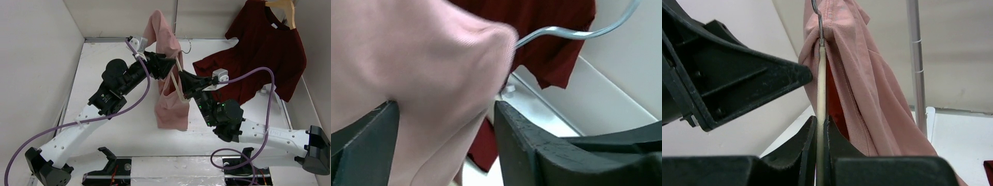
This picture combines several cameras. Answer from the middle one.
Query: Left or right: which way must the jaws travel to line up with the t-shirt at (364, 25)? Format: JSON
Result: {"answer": "left"}
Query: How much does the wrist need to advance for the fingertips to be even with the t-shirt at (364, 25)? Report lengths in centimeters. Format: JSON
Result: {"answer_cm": 2}
